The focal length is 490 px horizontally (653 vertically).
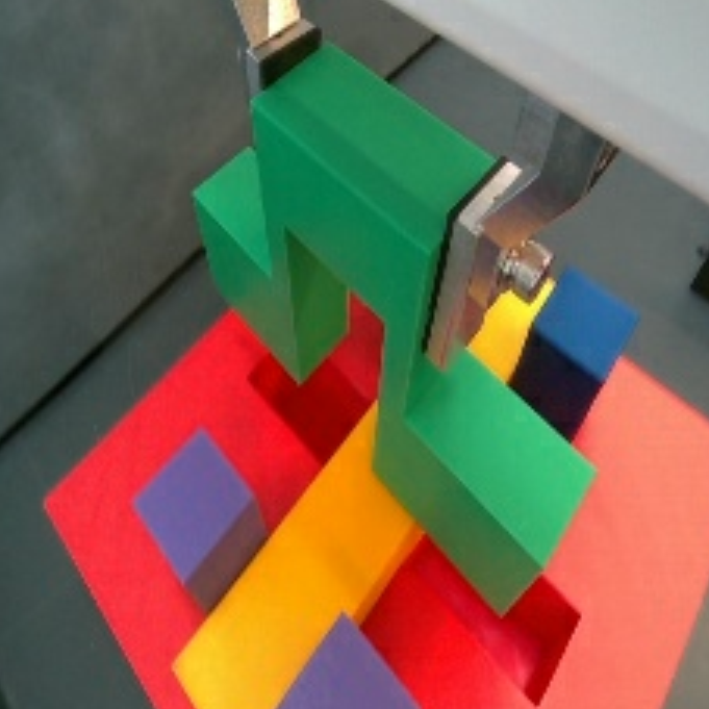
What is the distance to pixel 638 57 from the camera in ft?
0.189

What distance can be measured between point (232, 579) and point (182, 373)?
0.330 ft

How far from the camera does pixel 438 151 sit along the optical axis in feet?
0.423

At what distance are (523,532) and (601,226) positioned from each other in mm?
275

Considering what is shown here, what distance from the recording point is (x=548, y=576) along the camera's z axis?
201 mm

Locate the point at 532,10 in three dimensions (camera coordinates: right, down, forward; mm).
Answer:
(23, -34, 64)

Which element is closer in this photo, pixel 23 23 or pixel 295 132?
pixel 295 132

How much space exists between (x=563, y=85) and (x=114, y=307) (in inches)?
12.47

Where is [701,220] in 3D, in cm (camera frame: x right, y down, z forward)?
(25.1, -7.3, 36.2)

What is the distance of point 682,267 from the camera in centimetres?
34.3

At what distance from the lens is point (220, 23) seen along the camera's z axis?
353mm

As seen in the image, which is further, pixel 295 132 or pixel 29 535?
pixel 29 535

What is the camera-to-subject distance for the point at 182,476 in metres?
0.162

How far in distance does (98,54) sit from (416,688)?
33.2 cm

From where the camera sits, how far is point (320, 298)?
0.630 feet

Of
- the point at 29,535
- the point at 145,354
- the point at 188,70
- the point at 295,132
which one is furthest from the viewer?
the point at 188,70

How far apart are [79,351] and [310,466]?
0.608ft

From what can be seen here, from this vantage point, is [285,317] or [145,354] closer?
[285,317]

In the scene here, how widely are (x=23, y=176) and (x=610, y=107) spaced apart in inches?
13.07

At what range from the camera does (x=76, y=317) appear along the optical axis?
1.008 feet

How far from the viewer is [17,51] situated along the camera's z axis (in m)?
0.285

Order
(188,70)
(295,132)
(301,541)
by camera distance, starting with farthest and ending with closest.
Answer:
(188,70), (301,541), (295,132)

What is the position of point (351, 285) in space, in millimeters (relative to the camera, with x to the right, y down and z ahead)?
(-1, -15, 143)
